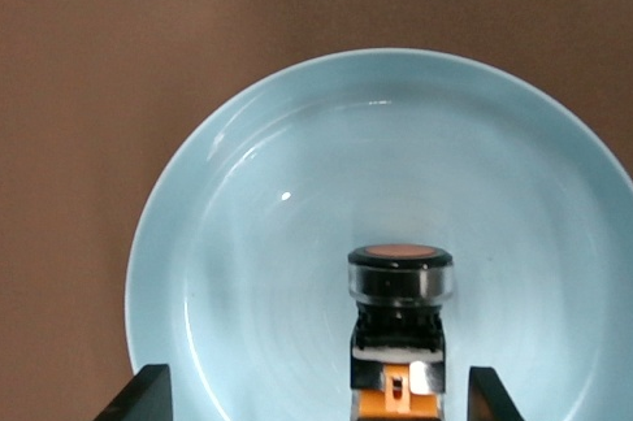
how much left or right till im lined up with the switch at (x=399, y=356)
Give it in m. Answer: Roughly 0.025 metres to the right.
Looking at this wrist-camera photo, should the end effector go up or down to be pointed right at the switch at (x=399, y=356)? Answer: Up, in the camera frame.
